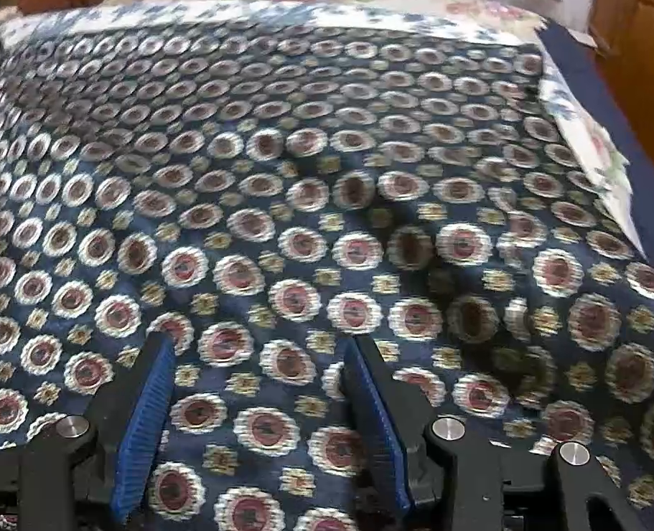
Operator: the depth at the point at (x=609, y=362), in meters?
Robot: about 0.108 m
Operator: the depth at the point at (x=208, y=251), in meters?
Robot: about 0.153 m
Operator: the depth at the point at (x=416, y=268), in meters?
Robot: about 0.145 m
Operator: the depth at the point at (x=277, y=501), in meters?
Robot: about 0.100 m
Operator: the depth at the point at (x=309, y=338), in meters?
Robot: about 0.134 m
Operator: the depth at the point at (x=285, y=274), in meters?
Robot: about 0.149 m
